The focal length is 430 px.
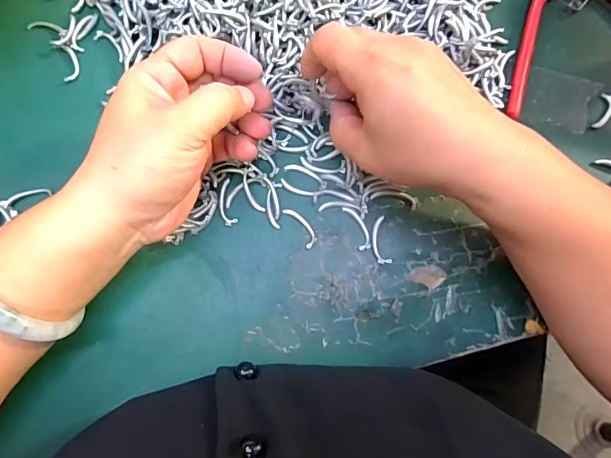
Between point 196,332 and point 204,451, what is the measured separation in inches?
3.31

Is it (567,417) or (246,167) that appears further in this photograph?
(567,417)

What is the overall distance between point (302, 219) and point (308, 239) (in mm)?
13

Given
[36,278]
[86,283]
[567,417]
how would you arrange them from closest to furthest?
[36,278]
[86,283]
[567,417]

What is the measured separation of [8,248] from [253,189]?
13.8 centimetres

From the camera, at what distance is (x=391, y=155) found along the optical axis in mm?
225

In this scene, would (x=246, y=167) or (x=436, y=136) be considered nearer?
(x=436, y=136)

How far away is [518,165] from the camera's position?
8.16 inches

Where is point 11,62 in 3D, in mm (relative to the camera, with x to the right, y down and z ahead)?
(-204, -116, 277)

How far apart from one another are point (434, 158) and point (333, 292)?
0.10 meters

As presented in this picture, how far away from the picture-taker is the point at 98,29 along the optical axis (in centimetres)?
28.9

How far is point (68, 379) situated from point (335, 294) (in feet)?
0.53

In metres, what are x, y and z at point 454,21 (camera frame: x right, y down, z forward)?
(0.102, -0.144, 0.294)

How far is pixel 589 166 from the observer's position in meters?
0.30

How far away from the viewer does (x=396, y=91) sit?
208 millimetres

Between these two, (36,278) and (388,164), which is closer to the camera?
(36,278)

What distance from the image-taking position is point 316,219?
0.28 metres

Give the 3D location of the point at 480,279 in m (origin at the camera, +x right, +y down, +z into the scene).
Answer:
(0.107, 0.030, 0.278)

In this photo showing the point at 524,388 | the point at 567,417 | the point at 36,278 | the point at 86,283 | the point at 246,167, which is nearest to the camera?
the point at 36,278

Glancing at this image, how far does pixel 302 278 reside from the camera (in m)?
0.27

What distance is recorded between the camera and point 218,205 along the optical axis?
0.889 ft

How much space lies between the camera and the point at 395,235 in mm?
280
